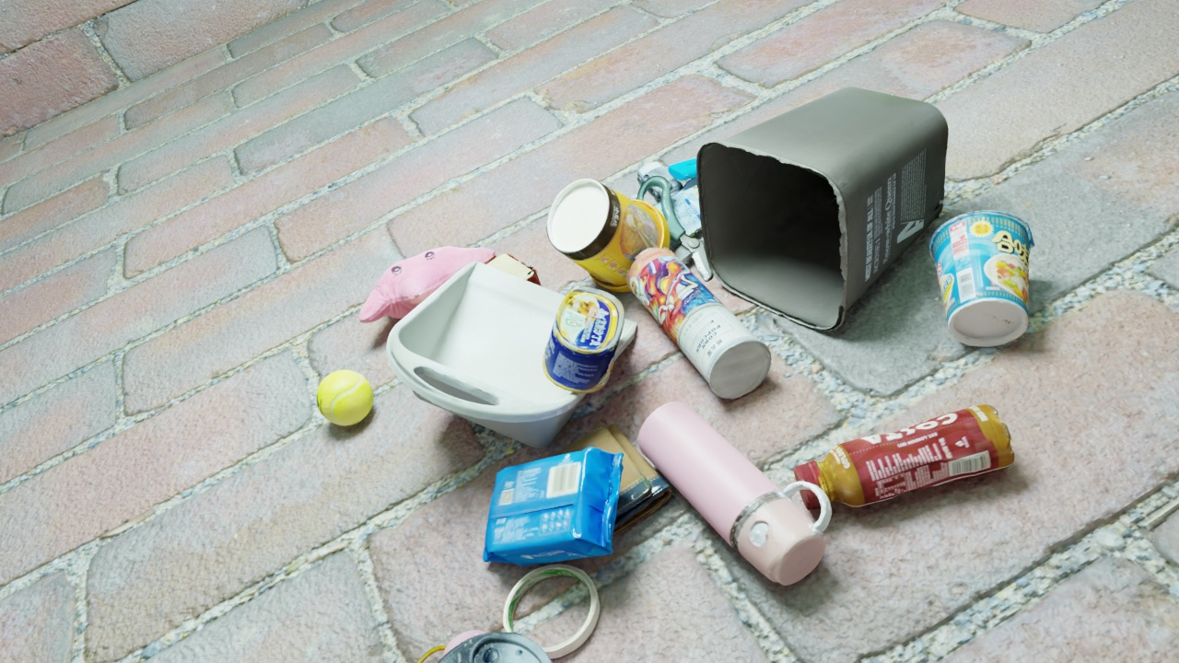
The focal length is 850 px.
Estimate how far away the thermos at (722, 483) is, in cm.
75.1
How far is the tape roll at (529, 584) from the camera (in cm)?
74.1
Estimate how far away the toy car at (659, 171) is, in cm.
119.7
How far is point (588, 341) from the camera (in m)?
0.854
